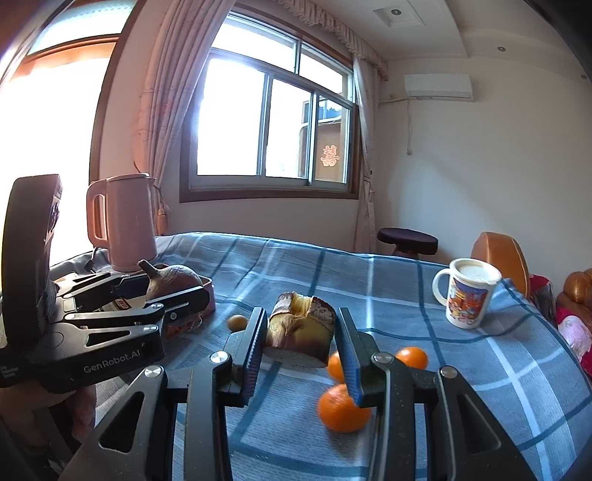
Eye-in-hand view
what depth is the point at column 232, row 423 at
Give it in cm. 15.3 cm, roughly.
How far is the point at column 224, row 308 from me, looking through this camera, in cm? That's 33.1 cm.
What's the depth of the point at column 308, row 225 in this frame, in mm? Looks like 1949 mm.
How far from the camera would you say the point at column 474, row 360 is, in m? About 0.216 m.
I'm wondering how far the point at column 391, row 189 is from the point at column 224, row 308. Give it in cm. Roughly 249.4 cm.
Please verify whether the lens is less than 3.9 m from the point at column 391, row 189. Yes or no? Yes
